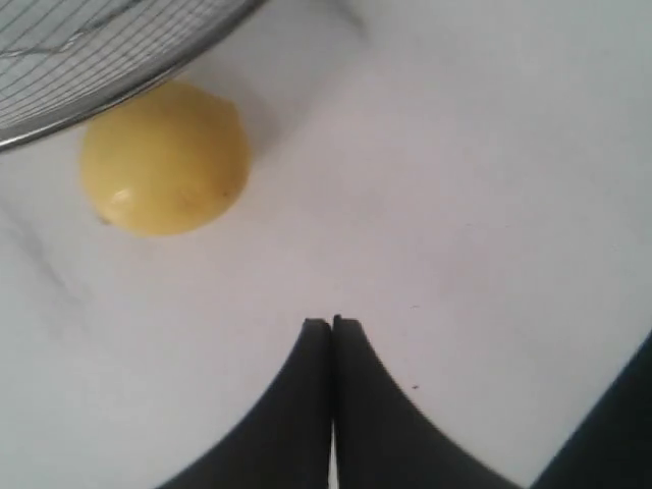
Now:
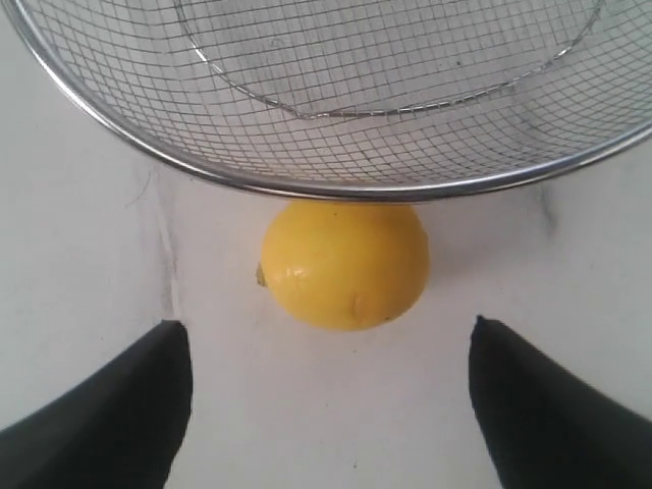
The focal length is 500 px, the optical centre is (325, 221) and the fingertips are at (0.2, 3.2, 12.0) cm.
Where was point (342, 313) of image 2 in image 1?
[182, 209]
